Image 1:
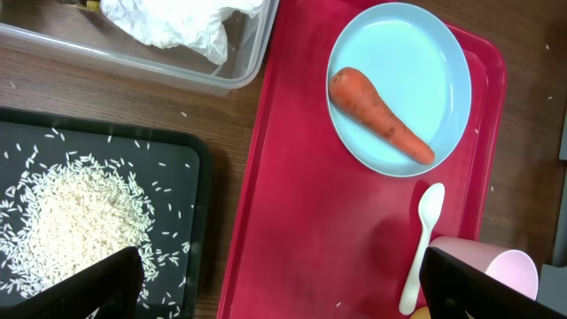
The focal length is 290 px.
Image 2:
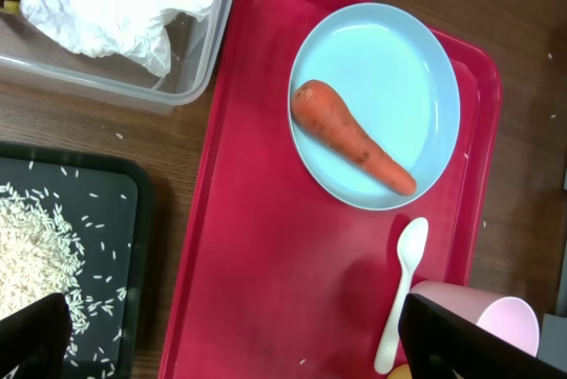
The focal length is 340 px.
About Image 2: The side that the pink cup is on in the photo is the right.
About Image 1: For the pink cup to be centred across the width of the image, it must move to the left.
